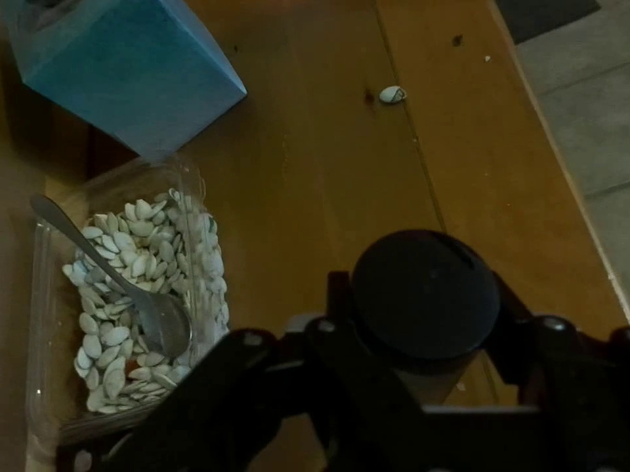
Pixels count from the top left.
<question>What's the range from the camera to the spoon at (165, 321) in cm?</question>
<answer>33.2 cm</answer>
<question>What's the z-distance of the spot at (329, 128) from the camera in cm?</question>
<answer>38.2 cm</answer>
<question>What distance is the spot at (625, 442) from the camera at in cm?</question>
<answer>7.6 cm</answer>
<question>From the camera, how far is the spot at (245, 80) in cm?</question>
<answer>43.6 cm</answer>
<question>For this image, determine the depth of the spot at (147, 132). Measure in cm.</question>
<answer>40.6 cm</answer>
